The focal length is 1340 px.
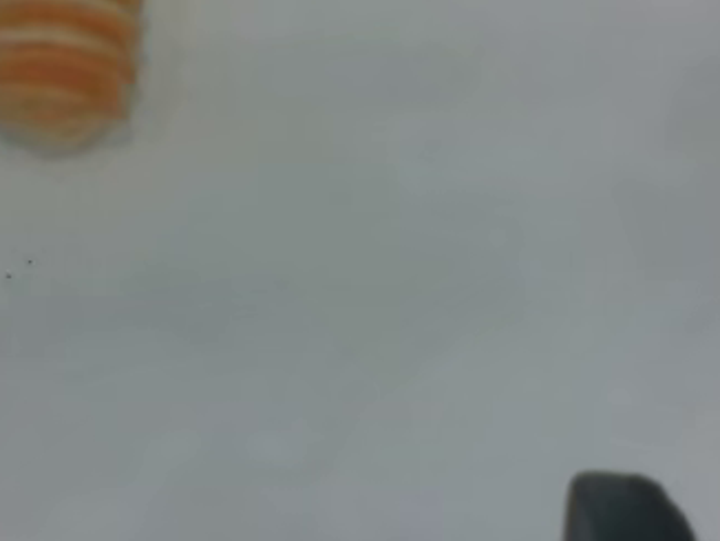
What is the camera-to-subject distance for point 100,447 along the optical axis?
42.9 cm

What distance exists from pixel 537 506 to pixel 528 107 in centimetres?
14.8

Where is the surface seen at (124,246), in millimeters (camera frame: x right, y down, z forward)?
(-81, -8, 460)

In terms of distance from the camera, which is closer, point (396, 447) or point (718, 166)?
point (396, 447)

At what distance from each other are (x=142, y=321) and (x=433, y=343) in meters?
0.10

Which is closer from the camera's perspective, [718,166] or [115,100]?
[115,100]

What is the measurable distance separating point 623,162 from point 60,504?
0.755ft

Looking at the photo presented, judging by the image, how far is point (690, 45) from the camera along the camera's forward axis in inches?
20.20

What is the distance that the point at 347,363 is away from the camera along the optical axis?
449 millimetres

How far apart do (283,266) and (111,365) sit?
0.224 ft

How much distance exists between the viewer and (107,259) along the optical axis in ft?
1.50

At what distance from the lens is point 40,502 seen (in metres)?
0.42

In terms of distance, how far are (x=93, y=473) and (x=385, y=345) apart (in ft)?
0.34

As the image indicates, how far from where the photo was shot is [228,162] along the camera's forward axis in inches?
18.77

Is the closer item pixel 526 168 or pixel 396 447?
pixel 396 447

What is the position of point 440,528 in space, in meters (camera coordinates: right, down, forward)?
(0.025, 0.081, 0.429)

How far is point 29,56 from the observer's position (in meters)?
0.44

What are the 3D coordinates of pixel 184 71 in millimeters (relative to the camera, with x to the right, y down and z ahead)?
(-65, -74, 491)

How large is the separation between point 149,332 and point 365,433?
8.0 cm

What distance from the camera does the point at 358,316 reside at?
0.46m

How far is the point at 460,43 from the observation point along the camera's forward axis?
0.51 metres
